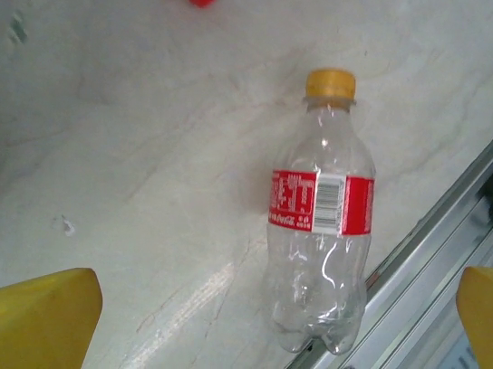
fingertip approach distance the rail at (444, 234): 16.3 cm.
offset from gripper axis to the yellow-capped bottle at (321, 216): 2.3 cm right, 3.8 cm down.
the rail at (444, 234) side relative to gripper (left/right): Right.
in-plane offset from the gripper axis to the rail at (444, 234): 13.8 cm right, 11.5 cm down.
